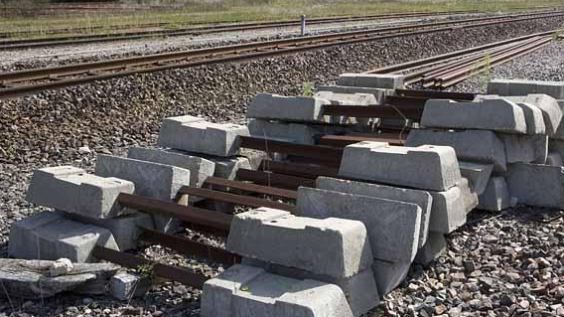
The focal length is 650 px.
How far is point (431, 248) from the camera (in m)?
4.922
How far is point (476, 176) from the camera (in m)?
5.625
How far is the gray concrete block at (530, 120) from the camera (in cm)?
598.4
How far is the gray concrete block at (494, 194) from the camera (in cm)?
585.2
